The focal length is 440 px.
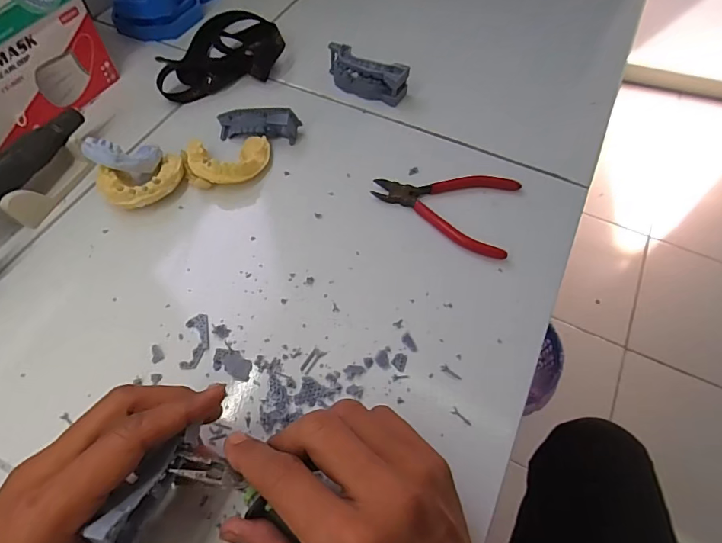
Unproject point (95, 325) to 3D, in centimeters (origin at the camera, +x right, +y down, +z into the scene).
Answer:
(-19.6, 4.0, 32.8)

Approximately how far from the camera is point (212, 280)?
0.350 metres

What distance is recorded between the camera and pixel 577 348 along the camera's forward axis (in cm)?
115.9

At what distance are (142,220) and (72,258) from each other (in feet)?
0.197

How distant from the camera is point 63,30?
1.312 ft

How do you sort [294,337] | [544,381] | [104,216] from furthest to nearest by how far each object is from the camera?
[544,381] → [104,216] → [294,337]

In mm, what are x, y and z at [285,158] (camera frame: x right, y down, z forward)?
(-71, -106, 417)

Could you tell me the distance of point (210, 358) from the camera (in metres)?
0.317

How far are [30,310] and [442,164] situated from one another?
35.8 centimetres

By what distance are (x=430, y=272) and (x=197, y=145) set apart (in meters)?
0.235

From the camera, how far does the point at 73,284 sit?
1.134 ft

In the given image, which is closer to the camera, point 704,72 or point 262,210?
point 262,210

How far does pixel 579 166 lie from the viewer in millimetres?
418

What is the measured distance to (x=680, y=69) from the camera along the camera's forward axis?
1342 millimetres

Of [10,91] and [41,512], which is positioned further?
[10,91]

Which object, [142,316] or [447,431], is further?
[142,316]

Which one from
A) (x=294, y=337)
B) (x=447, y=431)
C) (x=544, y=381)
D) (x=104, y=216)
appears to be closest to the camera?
(x=447, y=431)

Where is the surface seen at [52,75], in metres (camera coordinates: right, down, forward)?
(-0.282, -0.179, 0.405)

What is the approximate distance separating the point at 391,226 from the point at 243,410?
18.5cm

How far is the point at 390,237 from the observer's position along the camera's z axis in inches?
14.61

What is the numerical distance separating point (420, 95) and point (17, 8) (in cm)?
35.8

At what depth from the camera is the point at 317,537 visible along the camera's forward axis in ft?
0.614

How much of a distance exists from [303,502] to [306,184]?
10.75 inches
